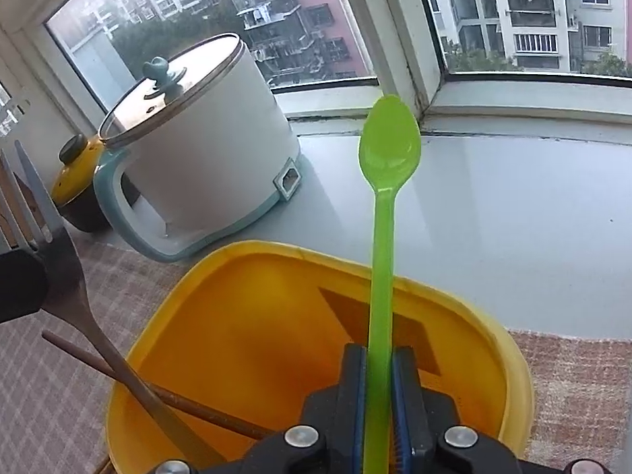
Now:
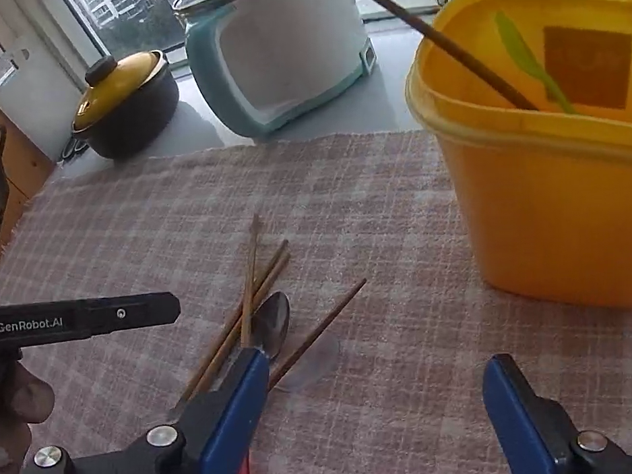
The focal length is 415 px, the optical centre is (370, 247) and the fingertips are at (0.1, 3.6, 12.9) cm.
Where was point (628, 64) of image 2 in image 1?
[428, 344]
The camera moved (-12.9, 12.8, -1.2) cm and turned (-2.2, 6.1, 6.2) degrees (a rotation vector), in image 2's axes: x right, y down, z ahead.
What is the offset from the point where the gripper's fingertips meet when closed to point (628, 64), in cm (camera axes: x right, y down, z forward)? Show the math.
Same point in image 1: (428, 344)
Lens distortion: too large to triangulate
Estimated depth ≈ 17.5 cm
Right of the camera ≈ 13.9 cm
Down from the camera ≈ -9.8 cm
Offset = (right, down, depth) − fingertips = (13.9, -9.8, 17.5) − (0.1, 3.6, 12.9) = (13.8, -13.4, 4.6) cm
Between the fingers? no
